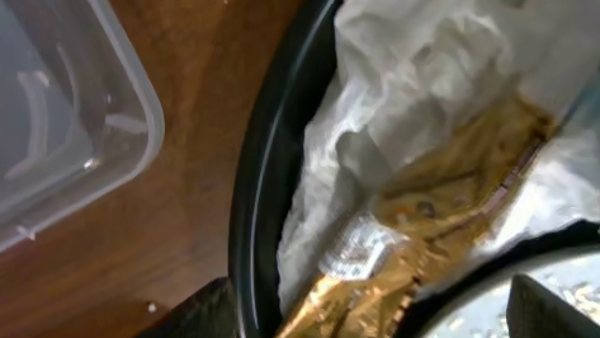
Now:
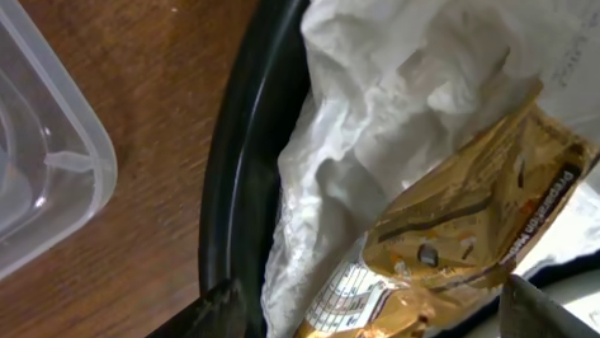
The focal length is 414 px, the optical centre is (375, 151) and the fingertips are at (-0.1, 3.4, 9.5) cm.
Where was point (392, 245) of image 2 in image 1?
[396, 201]
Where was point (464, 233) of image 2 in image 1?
[456, 192]
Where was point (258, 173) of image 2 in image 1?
[285, 144]
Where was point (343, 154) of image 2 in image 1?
[360, 127]
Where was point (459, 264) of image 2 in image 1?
[451, 214]
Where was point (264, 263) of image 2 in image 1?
[282, 222]
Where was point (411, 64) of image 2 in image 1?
[420, 58]
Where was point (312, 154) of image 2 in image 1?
[336, 124]
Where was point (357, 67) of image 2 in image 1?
[377, 57]
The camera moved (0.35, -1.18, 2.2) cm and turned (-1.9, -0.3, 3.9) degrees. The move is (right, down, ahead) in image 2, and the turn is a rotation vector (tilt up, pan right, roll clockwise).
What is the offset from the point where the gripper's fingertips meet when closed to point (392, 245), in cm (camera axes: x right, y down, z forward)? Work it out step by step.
Match in image 1: (396, 201)
Lens distortion: small
Without the rotation = (396, 201) rotated by (1.9, 0.3, -3.9) degrees = (401, 186)
Shift in y = 186 − 245 = -59 px
Pixels from centre = 186 − 151 = 35 px
Depth = (focal length × move down − pixels from centre × move ahead) ÷ shift = (414 × (-1.18) − 35 × 2.2) ÷ (-59) = (-488.52 − 77) ÷ (-59) = -565.52 ÷ (-59) = 9.6 cm
Right of the camera = (x − centre x) × depth ÷ focal length = (392 − 375) × 9.6 ÷ 414 = 0.4 cm
Down from the camera = (y − centre y) × depth ÷ focal length = (245 − 151) × 9.6 ÷ 414 = 2.2 cm
Offset = (right, down, depth) − fingertips = (0.4, 2.2, 9.6) − (-0.1, 3.4, 9.5) = (0.5, -1.2, 0.1) cm
Between the fingers? maybe
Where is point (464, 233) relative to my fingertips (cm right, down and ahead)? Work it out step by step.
Match in image 1: (456, 192)
Lens distortion: small
Without the rotation = (456, 192) rotated by (1.9, 0.3, -3.9) degrees = (460, 173)
Shift in y = 173 − 233 = -60 px
Pixels from centre = 173 − 151 = 22 px
Depth = (focal length × move down − pixels from centre × move ahead) ÷ shift = (414 × (-1.18) − 22 × 2.2) ÷ (-60) = (-488.52 − 48.4) ÷ (-60) = -536.92 ÷ (-60) = 8.9 cm
Right of the camera = (x − centre x) × depth ÷ focal length = (464 − 375) × 8.9 ÷ 414 = 1.9 cm
Down from the camera = (y − centre y) × depth ÷ focal length = (233 − 151) × 8.9 ÷ 414 = 1.8 cm
Offset = (right, down, depth) − fingertips = (1.9, 1.8, 8.9) − (-0.1, 3.4, 9.5) = (2.0, -1.6, -0.6) cm
Between the fingers? maybe
